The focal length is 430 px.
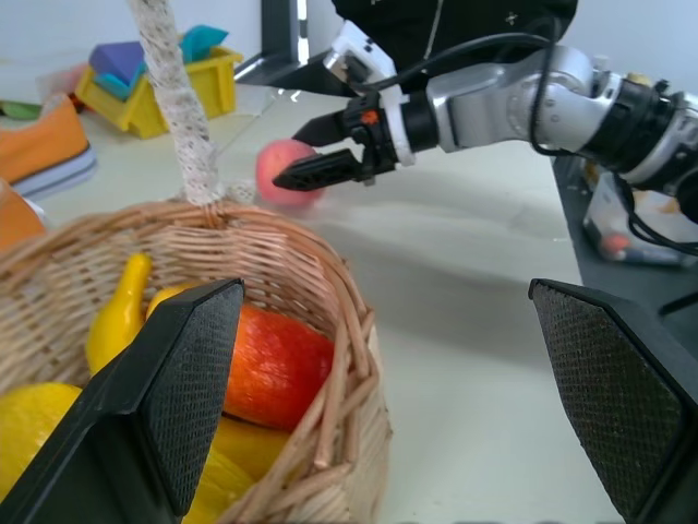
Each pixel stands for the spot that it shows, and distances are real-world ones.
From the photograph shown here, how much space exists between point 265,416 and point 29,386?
0.384 ft

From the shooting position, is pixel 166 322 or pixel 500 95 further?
pixel 500 95

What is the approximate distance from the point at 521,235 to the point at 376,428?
303 millimetres

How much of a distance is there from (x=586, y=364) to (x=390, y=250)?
30.1 cm

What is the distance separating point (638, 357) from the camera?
64mm

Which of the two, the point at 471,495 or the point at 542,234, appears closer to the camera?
the point at 471,495

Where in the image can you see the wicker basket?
[326, 295]

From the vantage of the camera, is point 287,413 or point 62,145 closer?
point 287,413

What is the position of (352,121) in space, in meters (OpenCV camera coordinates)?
(0.002, -0.111, 0.337)

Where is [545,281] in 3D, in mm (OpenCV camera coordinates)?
(44, 4, 97)

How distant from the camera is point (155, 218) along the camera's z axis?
0.239 m

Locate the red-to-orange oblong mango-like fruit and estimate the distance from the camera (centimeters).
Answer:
(275, 364), 19.9 centimeters

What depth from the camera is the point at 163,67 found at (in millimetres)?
184

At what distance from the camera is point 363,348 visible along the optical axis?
0.153 metres

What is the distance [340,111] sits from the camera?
36.9cm

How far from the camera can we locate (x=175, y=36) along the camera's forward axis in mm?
180

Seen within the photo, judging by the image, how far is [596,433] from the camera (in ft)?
0.250

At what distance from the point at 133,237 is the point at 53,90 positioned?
46.7cm

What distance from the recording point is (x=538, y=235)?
408 millimetres
